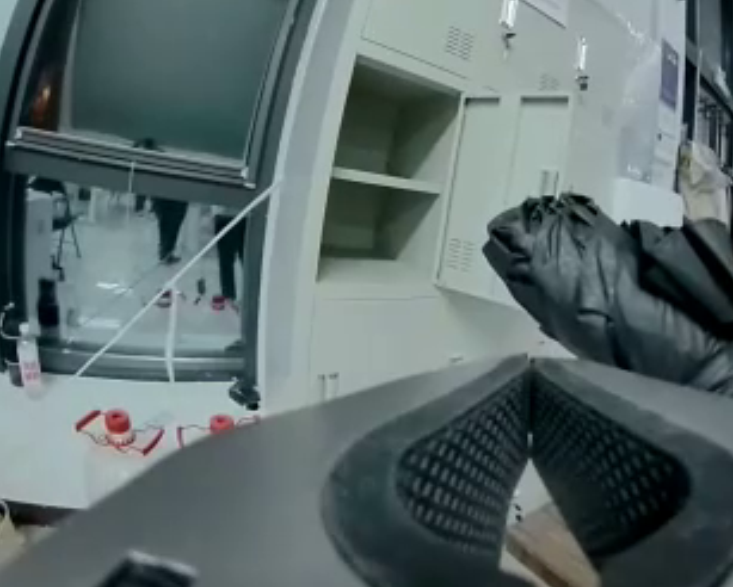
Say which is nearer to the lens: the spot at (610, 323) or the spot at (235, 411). the spot at (610, 323)
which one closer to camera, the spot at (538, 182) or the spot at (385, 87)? the spot at (538, 182)
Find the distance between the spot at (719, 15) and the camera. 214 cm
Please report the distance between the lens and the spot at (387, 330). 77 cm
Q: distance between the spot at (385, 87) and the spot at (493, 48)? 28 cm
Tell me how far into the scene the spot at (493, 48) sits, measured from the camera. 65 cm
